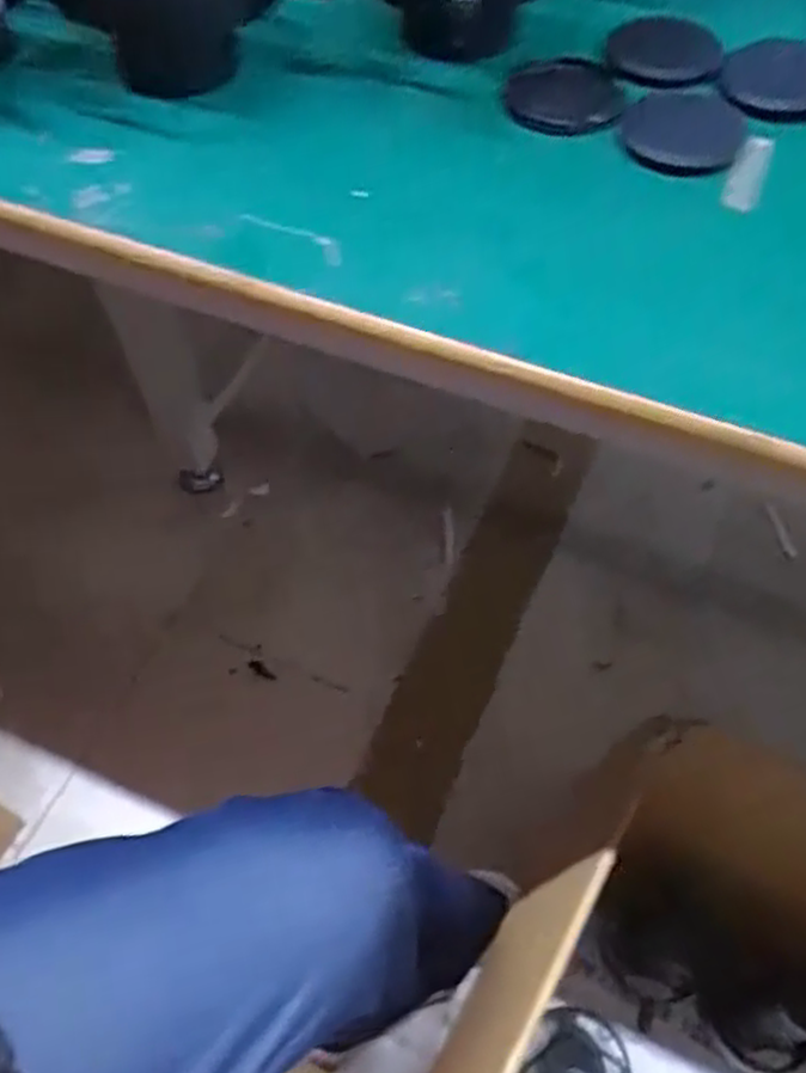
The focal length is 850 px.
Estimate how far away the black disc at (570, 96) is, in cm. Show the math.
Endpoints: (502, 97), (624, 97)
True size ≈ 5.2 cm
Size in pixels = 624 − 502 = 122 px
Depth = focal length × true size ÷ size in pixels = 850 × 5.2 ÷ 122 = 36.2 cm
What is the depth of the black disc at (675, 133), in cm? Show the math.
Endpoints: (620, 133), (746, 133)
True size ≈ 5.1 cm
Size in pixels = 746 − 620 = 126 px
Depth = focal length × true size ÷ size in pixels = 850 × 5.1 ÷ 126 = 34.4 cm
